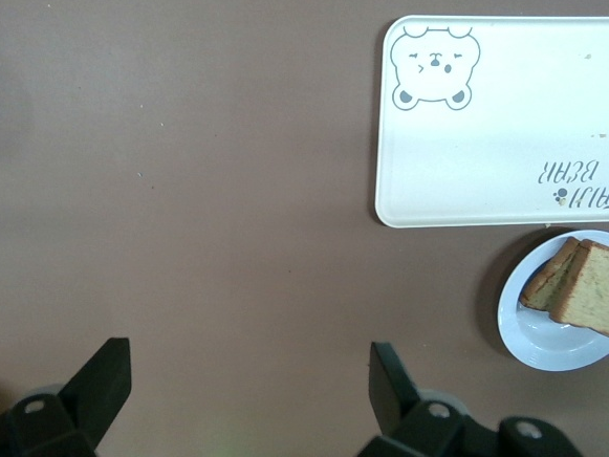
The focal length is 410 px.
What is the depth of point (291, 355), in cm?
59.8
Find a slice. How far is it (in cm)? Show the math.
Position in the image: (540, 294)
Edges: (533, 308), (568, 237)
Span in the image = sqrt((568 - 533)^2 + (308 - 237)^2) = 79 px
Actual span ≈ 11.1 cm
Distance from the camera = focal length * actual span / span in the image = 410 * 11.1 / 79 = 57.6 cm
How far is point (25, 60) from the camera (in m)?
0.478
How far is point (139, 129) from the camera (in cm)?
50.7
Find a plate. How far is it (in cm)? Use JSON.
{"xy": [544, 344], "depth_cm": 59.8}
